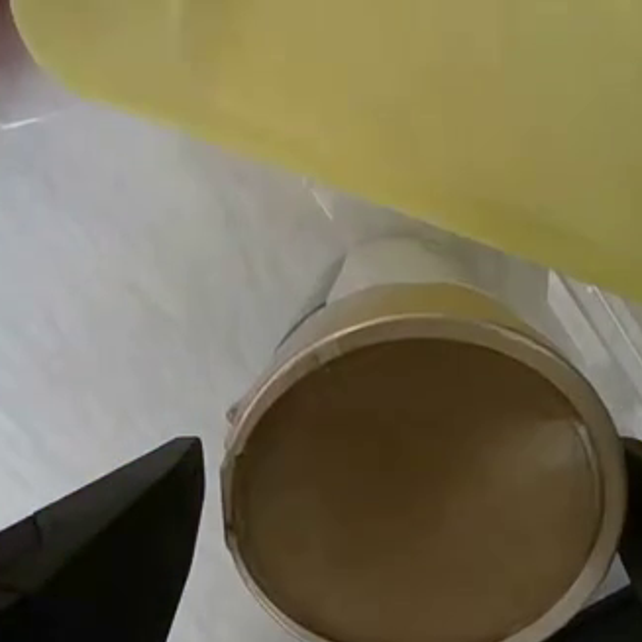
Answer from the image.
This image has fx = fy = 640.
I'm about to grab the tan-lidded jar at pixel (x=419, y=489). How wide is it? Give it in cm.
The tan-lidded jar at pixel (x=419, y=489): about 5.6cm.
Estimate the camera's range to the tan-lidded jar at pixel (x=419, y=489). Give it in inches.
Its depth is about 3.7in.
